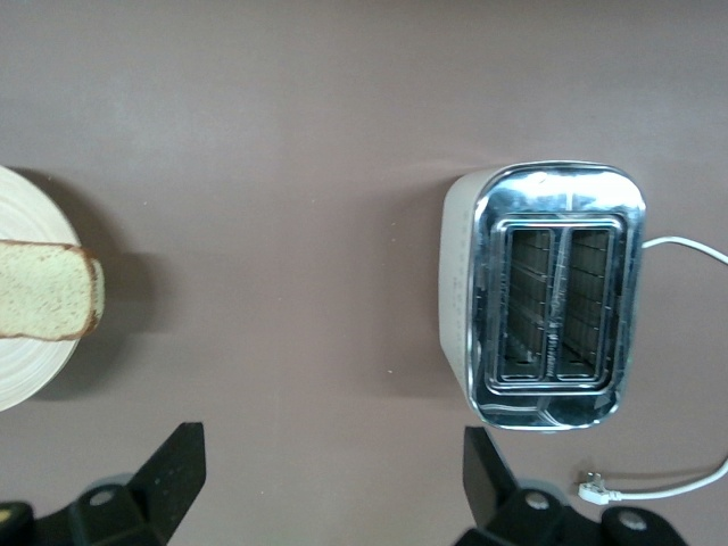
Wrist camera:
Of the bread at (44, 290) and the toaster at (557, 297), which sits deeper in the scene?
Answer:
The bread.
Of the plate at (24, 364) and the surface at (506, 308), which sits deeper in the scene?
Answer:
The plate at (24, 364).
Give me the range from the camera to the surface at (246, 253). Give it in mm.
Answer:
About 565 millimeters.
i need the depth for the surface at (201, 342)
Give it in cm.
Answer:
About 58.7 centimeters.
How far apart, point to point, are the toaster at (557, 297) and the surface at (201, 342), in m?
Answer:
About 0.443 meters.
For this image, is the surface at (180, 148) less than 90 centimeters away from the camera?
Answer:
Yep.
